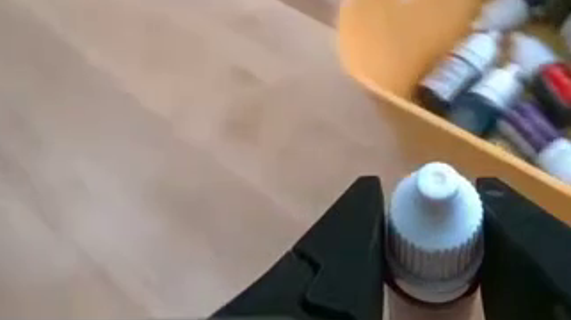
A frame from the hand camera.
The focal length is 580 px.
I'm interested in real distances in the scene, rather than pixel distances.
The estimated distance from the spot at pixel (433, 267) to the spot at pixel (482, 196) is 1.4 centimeters.
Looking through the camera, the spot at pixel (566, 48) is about 23.5 centimeters away.
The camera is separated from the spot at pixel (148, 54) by 32.3 centimeters.
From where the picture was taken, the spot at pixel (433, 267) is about 8.9 centimeters away.
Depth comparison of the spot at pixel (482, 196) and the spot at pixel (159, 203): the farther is the spot at pixel (159, 203).
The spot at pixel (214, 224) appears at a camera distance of 26.1 centimeters.
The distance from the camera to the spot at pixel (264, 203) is 25.9 centimeters.
